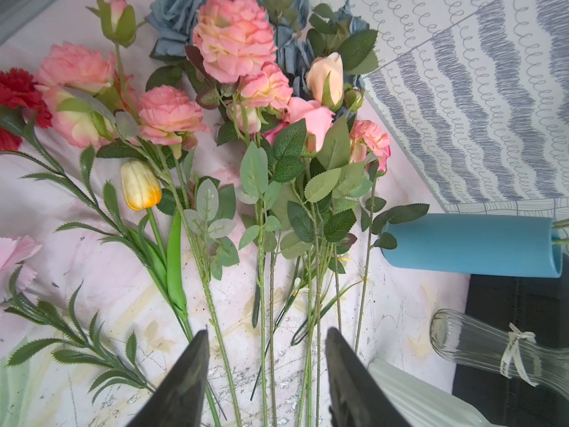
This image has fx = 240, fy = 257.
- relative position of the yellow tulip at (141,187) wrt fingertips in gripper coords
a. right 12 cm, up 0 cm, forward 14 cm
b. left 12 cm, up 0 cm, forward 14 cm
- b
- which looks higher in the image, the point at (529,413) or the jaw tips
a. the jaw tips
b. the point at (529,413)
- a
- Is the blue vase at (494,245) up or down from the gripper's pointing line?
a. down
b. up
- a
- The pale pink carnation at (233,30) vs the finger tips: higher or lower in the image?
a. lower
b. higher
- b
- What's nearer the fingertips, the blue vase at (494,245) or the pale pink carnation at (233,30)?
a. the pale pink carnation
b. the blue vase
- a
